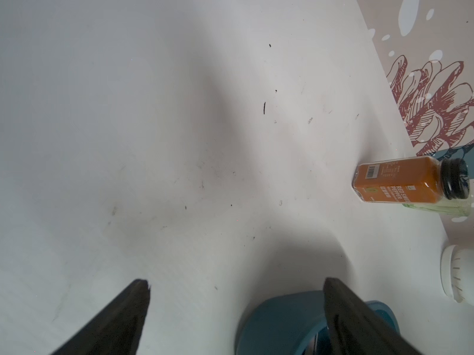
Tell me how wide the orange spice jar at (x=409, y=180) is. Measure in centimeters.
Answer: 5.2 cm
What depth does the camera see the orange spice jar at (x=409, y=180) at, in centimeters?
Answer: 23.4 cm
